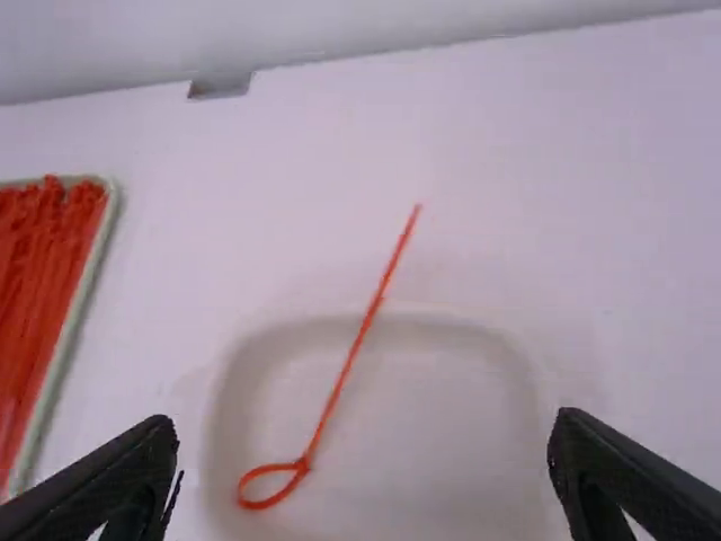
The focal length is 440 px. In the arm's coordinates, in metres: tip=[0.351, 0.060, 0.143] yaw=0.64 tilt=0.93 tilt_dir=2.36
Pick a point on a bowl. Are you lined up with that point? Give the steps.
Bowl: at (496, 361)
Spot straight below the gripper: (426, 472)
Error right in the image ≈ 0.045 m
Error up in the image ≈ 0.059 m
Image right, in the arm's axes = (cos(yaw), sin(yaw)) = (cos(0.64), sin(0.64)) = (0.802, 0.597)
Image up, in the arm's axes = (-sin(yaw), cos(yaw)) = (-0.597, 0.802)
Move = error right × image right + error up × image up = 0.045 × (0.802, 0.597) + 0.059 × (-0.597, 0.802) = (0.001, 0.074) m
Target = tip + move = (0.351, 0.060) + (0.001, 0.074) = (0.352, 0.134) m
Length of the move = √(0.001² + 0.074²) = 0.074 m
Lined up (within 0.02 m)? 0.074 ≥ 0.02, so no
